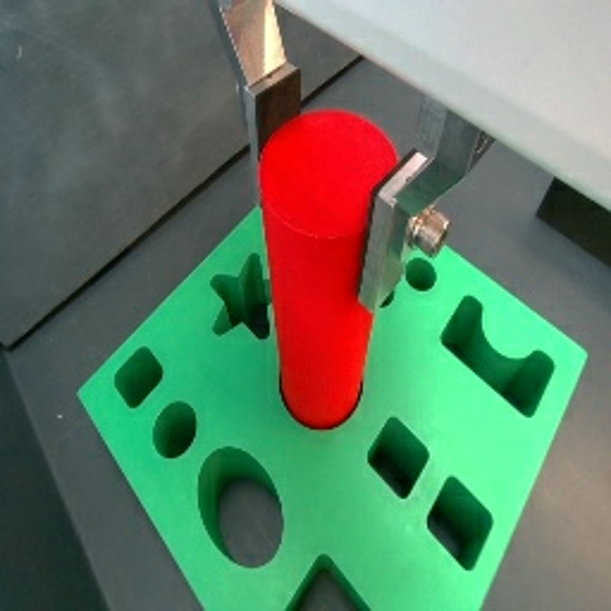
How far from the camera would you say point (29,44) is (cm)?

29.0 cm.

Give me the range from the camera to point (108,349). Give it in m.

0.308 m.

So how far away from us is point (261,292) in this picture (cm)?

30.6 cm.

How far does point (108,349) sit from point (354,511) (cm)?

22.4 cm.

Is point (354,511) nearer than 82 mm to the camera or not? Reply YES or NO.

NO.

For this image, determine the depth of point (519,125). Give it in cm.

6.4 cm.

